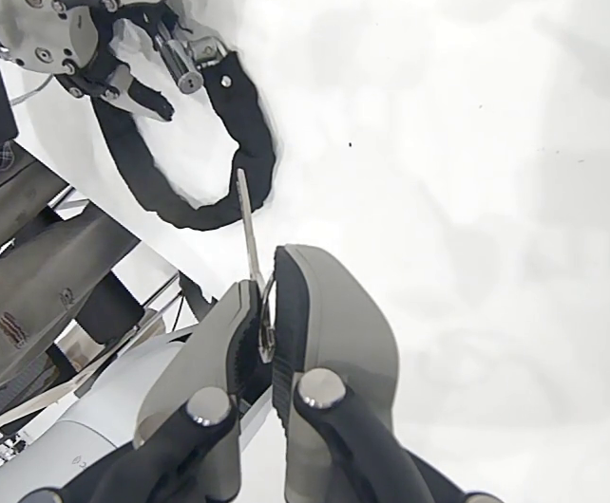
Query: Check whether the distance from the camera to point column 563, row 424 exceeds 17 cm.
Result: yes
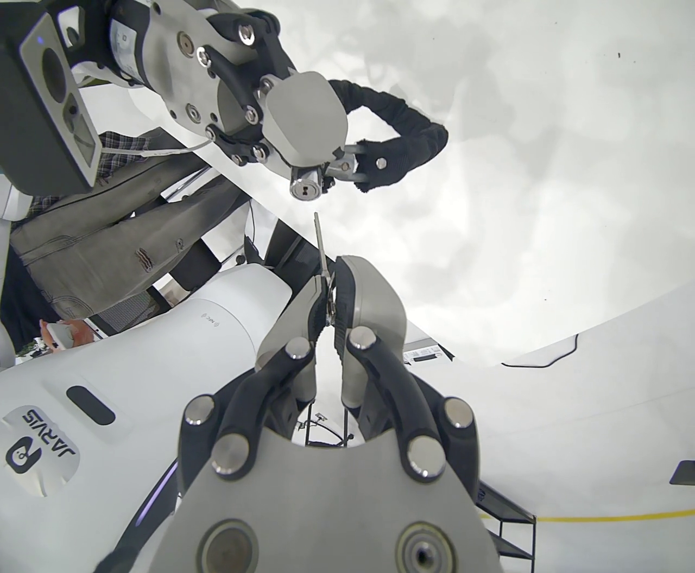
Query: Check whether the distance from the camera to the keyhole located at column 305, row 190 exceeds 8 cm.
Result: yes
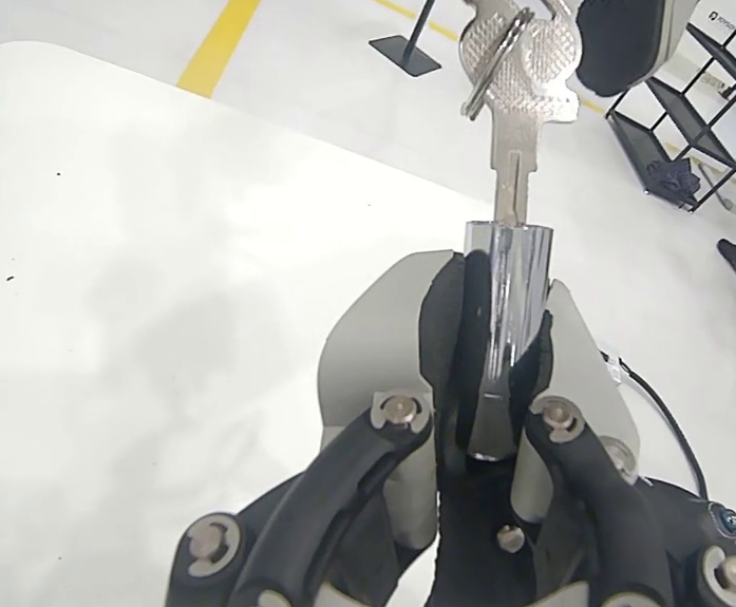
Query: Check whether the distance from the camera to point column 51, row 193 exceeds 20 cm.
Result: yes
